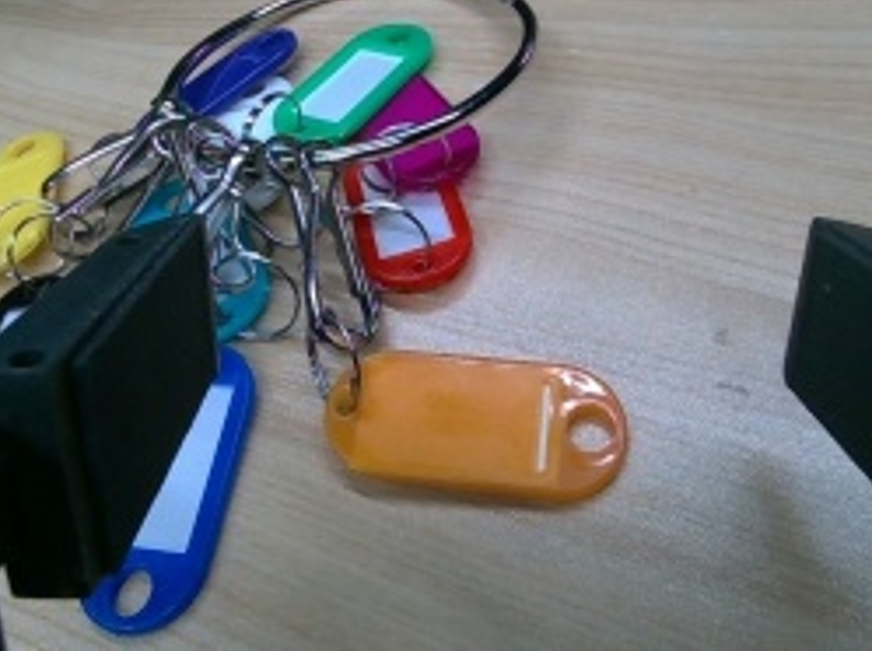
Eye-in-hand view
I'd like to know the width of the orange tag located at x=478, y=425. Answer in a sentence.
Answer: The breadth of the orange tag located at x=478, y=425 is about 2.1 cm.
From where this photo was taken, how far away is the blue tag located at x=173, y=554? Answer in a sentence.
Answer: The blue tag located at x=173, y=554 is at a depth of 11.7 cm.
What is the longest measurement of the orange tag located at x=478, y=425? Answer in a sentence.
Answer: The span of the orange tag located at x=478, y=425 along its longest direction is 4.8 cm.
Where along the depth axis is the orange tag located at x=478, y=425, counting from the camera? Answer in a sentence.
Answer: The z-distance from the camera to the orange tag located at x=478, y=425 is 11.9 cm.
